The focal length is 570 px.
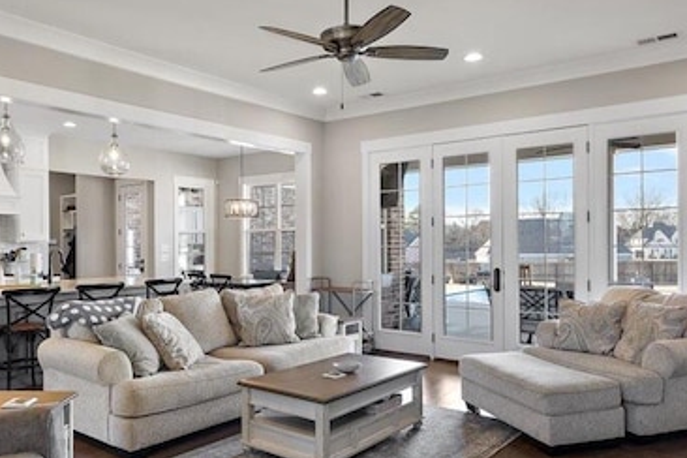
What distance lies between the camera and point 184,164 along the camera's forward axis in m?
9.80

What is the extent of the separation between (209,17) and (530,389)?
3.40 meters

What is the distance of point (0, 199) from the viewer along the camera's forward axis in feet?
24.3

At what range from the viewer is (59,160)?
8229 mm

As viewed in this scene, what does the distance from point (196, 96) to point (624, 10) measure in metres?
3.71

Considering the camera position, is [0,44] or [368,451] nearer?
[368,451]

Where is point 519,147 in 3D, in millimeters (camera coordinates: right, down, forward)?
(1722, -798, 5825)

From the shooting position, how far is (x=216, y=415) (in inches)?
148

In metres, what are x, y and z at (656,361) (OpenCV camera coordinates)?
(2.00, 0.86, 3.76)

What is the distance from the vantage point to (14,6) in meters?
3.94

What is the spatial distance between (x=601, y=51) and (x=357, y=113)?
105 inches

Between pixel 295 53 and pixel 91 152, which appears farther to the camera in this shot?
pixel 91 152

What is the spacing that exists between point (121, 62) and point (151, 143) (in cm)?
400

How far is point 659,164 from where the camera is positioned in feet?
16.8

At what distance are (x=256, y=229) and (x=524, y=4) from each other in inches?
258

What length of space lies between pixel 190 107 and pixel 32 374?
285cm

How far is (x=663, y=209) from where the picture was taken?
507 centimetres

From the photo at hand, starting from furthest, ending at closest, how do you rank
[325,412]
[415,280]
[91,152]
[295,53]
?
[91,152]
[415,280]
[295,53]
[325,412]

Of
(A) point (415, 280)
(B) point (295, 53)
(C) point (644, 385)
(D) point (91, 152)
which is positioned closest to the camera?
(C) point (644, 385)

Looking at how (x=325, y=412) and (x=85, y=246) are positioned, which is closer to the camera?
(x=325, y=412)

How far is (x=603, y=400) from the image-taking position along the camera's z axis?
141 inches

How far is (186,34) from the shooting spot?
4.58m

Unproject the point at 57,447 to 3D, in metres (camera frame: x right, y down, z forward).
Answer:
(-1.22, 0.93, 2.33)
